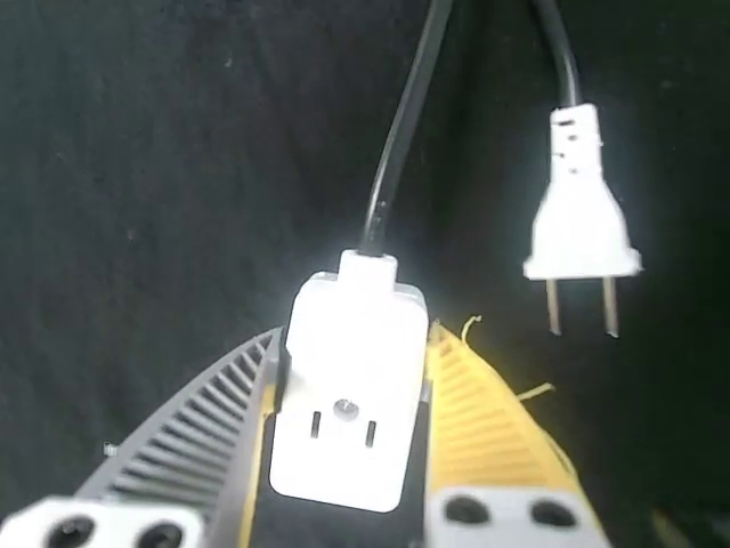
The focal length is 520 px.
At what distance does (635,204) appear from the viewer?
0.418 feet

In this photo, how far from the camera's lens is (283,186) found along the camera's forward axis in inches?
5.27

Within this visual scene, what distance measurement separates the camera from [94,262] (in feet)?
0.489

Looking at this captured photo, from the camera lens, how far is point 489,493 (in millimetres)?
77

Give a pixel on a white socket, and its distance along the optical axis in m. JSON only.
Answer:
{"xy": [342, 422], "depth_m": 0.123}

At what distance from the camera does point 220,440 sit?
0.092 meters

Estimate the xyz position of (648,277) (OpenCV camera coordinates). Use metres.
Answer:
(0.076, 0.003, 0.134)

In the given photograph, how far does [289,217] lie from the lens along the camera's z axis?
0.138m

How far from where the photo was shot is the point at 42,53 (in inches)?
5.16

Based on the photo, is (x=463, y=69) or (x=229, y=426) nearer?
(x=229, y=426)

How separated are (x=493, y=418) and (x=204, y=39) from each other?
10.8cm

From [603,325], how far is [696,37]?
72 mm

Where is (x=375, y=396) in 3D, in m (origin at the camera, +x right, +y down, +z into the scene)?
(0.006, 0.030, 0.121)

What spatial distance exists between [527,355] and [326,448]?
0.061m

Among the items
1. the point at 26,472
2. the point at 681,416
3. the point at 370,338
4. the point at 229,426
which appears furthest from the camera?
the point at 26,472

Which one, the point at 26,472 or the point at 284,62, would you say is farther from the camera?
the point at 26,472

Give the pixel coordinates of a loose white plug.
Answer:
(580, 228)

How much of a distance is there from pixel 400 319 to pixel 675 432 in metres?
0.092

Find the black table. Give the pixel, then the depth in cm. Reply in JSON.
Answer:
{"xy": [136, 136], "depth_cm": 13.6}

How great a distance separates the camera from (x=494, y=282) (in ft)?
0.453
